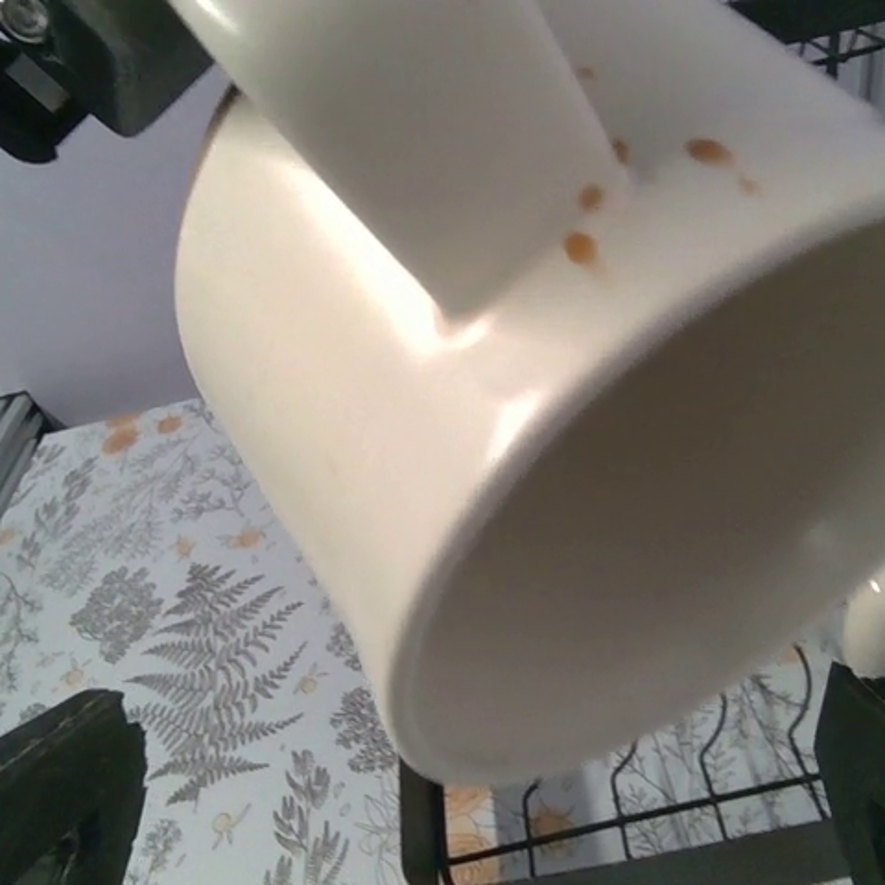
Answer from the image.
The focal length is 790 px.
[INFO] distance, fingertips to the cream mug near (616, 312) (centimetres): 6.1
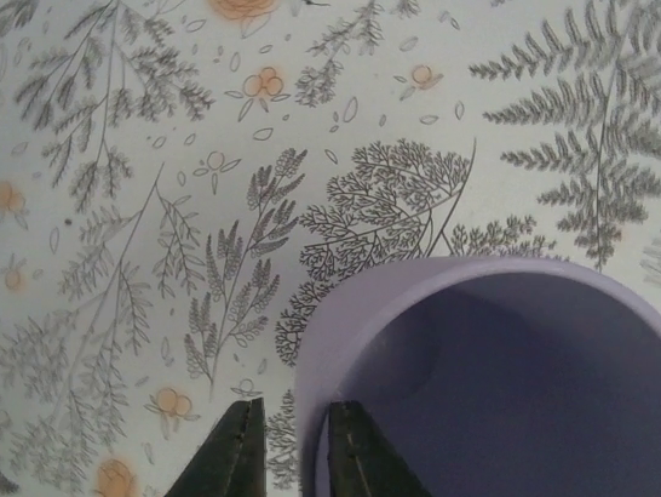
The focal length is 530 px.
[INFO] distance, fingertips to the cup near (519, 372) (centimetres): 7.4
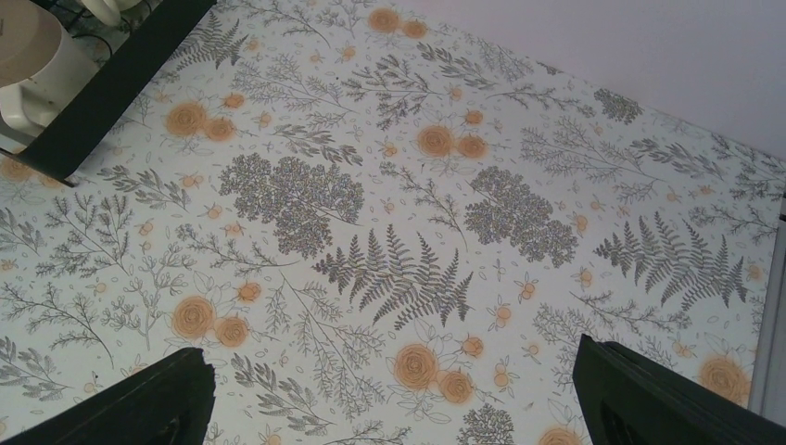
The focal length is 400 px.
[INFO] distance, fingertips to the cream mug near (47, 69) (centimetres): 44.6
